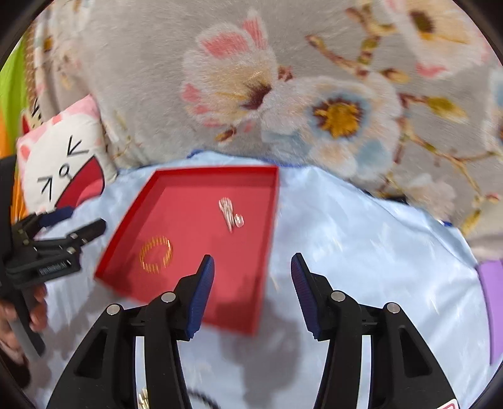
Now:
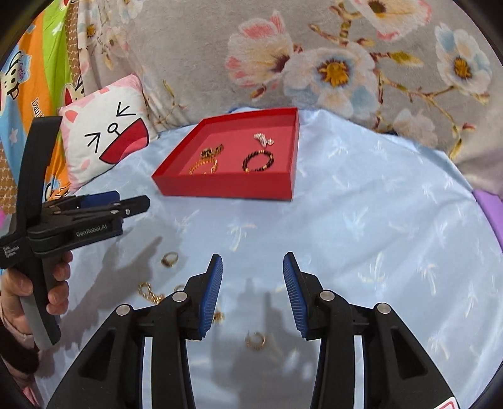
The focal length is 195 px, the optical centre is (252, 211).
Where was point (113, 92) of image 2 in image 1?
[66, 122]
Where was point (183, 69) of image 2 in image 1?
[133, 98]
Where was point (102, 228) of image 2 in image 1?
on the gripper
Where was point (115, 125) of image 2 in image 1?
[66, 167]
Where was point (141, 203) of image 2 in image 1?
moved
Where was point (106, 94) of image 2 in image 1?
[58, 125]
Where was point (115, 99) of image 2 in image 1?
[67, 131]
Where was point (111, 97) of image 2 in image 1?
[63, 129]
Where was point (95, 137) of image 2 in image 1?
[47, 182]
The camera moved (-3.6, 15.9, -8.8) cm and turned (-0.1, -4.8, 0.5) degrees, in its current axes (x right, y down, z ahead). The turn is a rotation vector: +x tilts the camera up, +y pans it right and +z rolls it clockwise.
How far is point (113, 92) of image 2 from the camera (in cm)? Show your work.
Same point in image 1: (66, 122)
Lens distortion: too large to triangulate
Estimated depth ≈ 44.9 cm
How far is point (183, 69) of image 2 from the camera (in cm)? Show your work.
Same point in image 1: (133, 98)
Lens distortion: too large to triangulate
Estimated depth ≈ 41.4 cm
